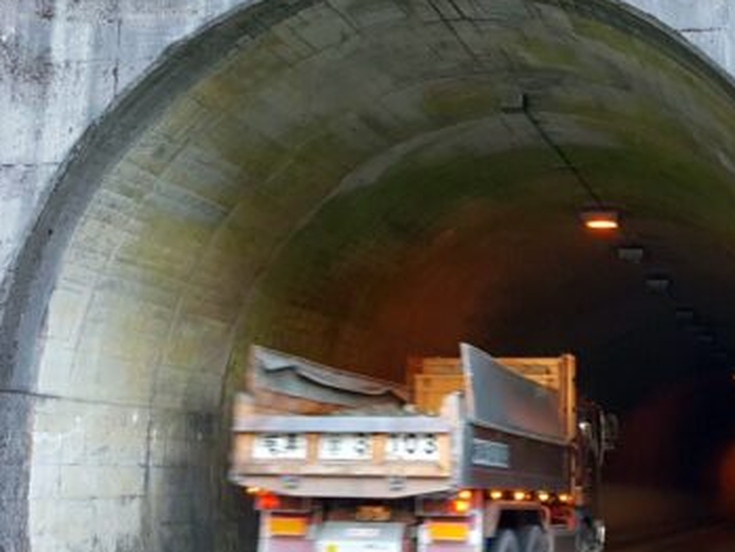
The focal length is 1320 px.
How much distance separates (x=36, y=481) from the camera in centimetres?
1019

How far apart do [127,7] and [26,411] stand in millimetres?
3094

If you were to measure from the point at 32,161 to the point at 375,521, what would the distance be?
429 centimetres

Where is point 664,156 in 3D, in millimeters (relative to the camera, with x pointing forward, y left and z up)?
(12775, -2917, 1168)

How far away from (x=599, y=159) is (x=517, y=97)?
226 centimetres

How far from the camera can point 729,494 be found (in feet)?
134

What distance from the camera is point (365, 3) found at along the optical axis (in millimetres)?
9841

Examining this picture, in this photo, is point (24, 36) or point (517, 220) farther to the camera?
point (517, 220)

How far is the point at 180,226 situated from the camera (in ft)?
37.1

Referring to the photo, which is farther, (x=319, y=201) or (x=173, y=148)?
(x=319, y=201)

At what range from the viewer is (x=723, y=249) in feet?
55.4

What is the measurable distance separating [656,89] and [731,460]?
32.4 m

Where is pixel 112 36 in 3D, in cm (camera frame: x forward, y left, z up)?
(998, 188, 178)

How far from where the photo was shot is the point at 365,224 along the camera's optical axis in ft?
47.0

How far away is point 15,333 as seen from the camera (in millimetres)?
10078

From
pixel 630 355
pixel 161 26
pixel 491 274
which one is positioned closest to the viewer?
pixel 161 26

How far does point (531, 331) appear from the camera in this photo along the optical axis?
69.1ft

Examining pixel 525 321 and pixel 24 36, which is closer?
pixel 24 36

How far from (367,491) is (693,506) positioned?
24.9 metres

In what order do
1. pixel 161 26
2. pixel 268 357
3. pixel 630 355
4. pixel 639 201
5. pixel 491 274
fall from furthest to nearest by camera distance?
pixel 630 355
pixel 491 274
pixel 639 201
pixel 268 357
pixel 161 26

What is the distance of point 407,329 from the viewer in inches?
685

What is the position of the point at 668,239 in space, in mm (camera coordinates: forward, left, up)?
(17336, -4008, 488)

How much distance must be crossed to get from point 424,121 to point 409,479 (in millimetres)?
3431
